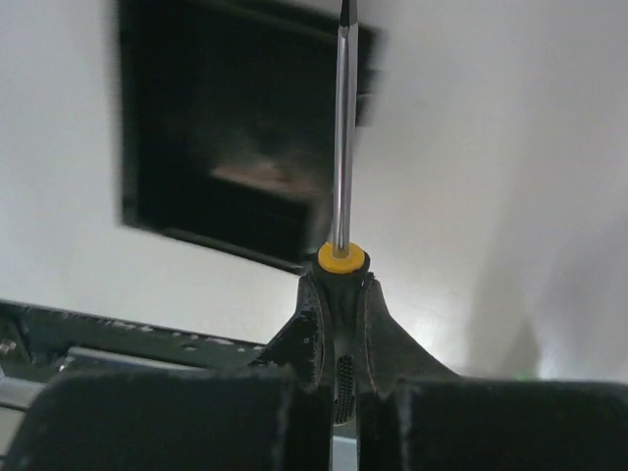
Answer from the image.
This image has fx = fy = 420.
- greater camera distance (the blurred bin at x=217, y=137, the spot at pixel x=228, y=438): the blurred bin at x=217, y=137
- the spot at pixel x=34, y=64 camera depth: 30.0 centimeters
- distance between the blurred bin at x=217, y=137 and the spot at pixel x=90, y=136: 10.4 centimeters
- depth of the spot at pixel x=30, y=295: 43.2 centimeters
- direct distance the spot at pixel x=34, y=64–the spot at pixel x=447, y=269: 32.7 centimeters
- distance camera to the spot at pixel x=36, y=368: 48.2 centimeters
- line length the spot at pixel x=587, y=44 to the spot at pixel x=30, y=295: 50.4 centimeters
